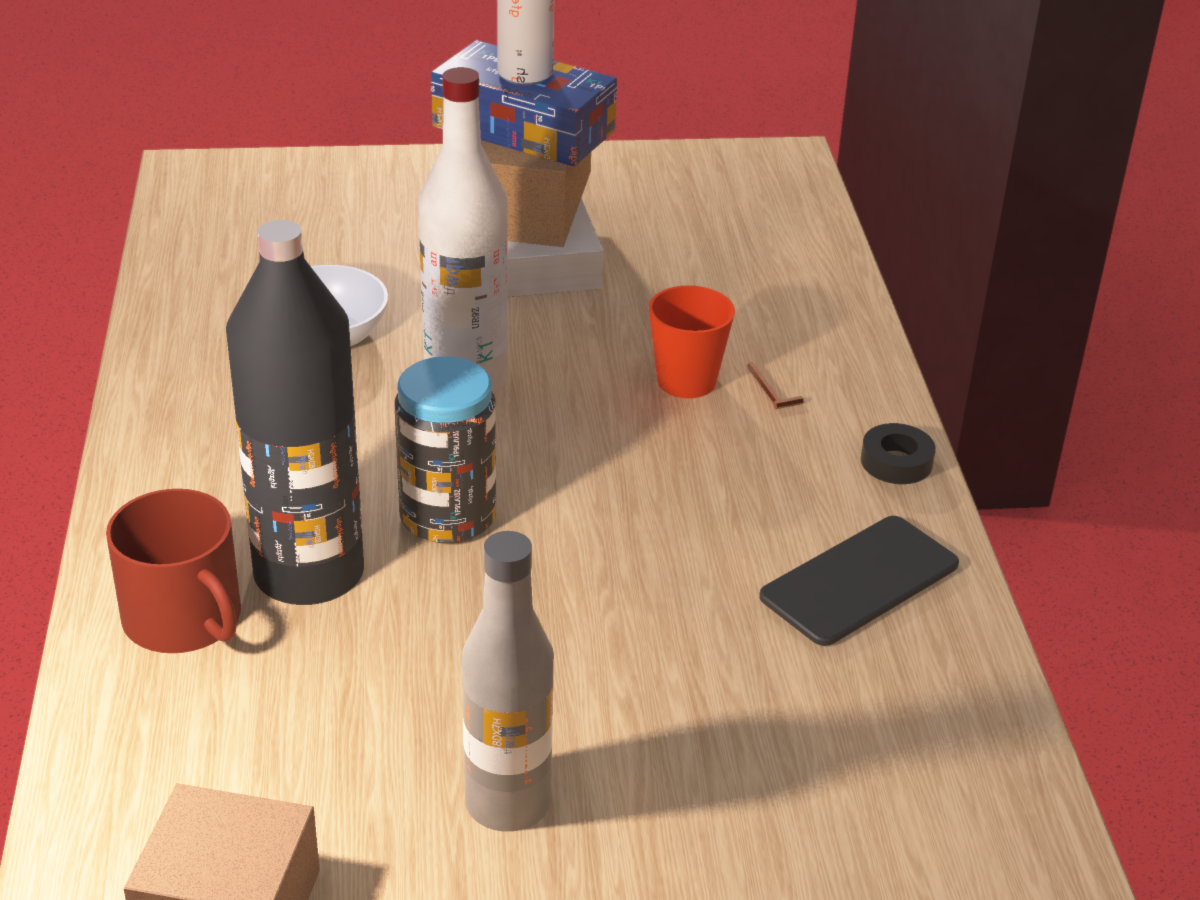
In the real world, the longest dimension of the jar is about 15cm.
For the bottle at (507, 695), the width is 6cm.
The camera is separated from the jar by 145cm.
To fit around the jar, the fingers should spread 8cm.
